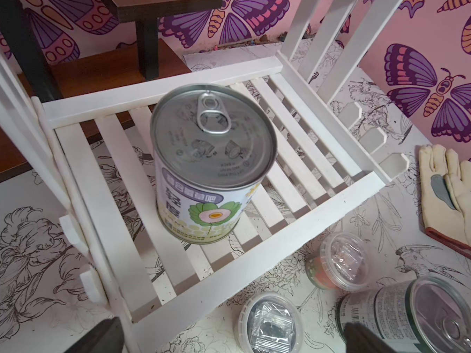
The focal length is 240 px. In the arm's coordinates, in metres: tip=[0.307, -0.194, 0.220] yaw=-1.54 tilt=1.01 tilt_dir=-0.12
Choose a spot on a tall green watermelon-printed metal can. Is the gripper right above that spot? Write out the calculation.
Tall green watermelon-printed metal can: at (417, 313)
Where the gripper would land: (192, 342)
Gap right in the picture ≈ 0.203 m
Gap up in the picture ≈ 0.021 m
Picture right, in the arm's axes = (cos(yaw), sin(yaw)) = (cos(-1.54), sin(-1.54)) = (0.031, -1.000)
Picture up, in the arm's axes = (-sin(yaw), cos(yaw)) = (1.000, 0.031)
Move = gap right · picture right + gap up · picture up = 0.203 · (0.031, -1.000) + 0.021 · (1.000, 0.031) = (0.027, -0.202) m
New position = tip + move = (0.307, -0.194) + (0.027, -0.202) = (0.334, -0.396) m
Distance to move = √(0.027² + (-0.202)²) = 0.204 m
Lined up (within 0.02 m)? 0.204 ≥ 0.02, so no
